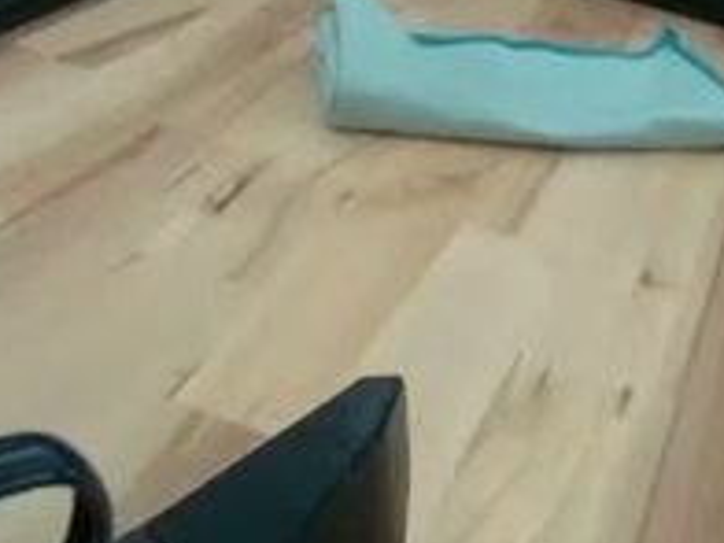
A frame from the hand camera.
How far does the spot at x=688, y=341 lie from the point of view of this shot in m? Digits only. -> 0.412
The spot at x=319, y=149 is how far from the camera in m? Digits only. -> 0.498
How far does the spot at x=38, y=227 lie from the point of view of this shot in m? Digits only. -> 0.421
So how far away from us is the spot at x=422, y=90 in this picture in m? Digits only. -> 0.521
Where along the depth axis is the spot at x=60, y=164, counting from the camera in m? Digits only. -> 0.457
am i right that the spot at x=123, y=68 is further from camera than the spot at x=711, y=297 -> yes
